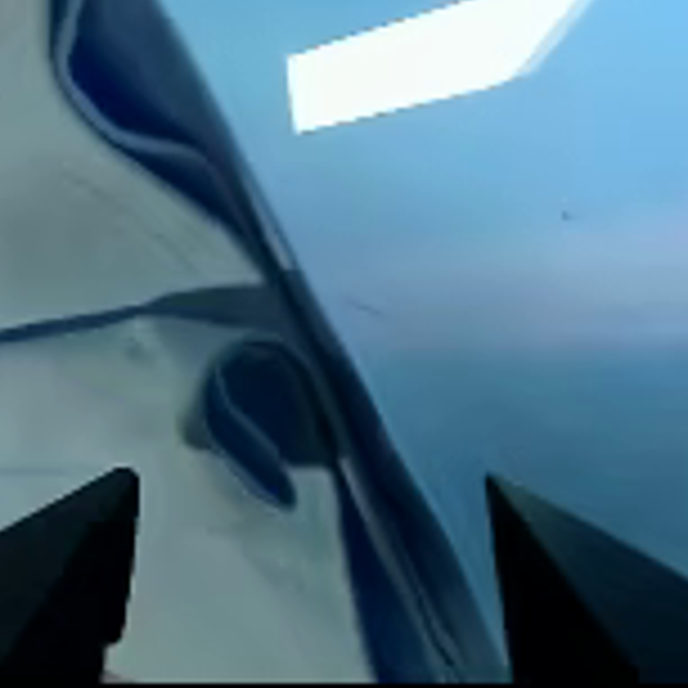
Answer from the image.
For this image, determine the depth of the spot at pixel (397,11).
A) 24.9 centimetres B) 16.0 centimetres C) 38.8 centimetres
B

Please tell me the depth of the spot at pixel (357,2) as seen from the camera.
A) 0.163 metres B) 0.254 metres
A

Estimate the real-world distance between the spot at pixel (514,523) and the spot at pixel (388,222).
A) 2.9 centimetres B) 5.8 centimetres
B

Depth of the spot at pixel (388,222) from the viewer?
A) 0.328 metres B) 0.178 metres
B

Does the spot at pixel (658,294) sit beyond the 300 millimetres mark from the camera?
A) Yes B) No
B

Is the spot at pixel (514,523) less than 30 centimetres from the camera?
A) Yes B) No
A

